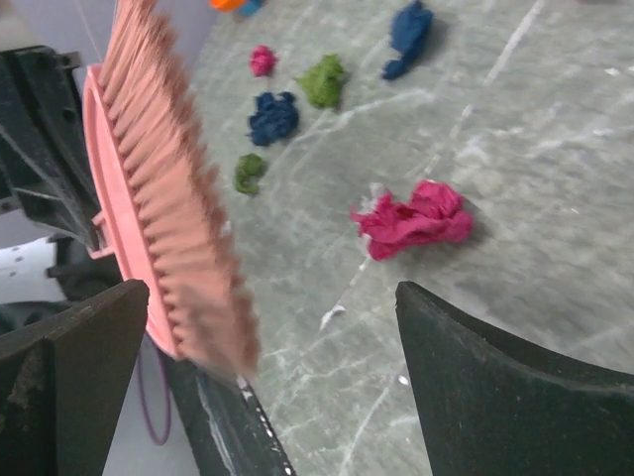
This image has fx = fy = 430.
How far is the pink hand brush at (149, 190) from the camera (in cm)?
14.8
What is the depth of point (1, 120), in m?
0.240
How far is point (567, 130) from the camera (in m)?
0.253
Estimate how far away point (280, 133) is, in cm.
45.2
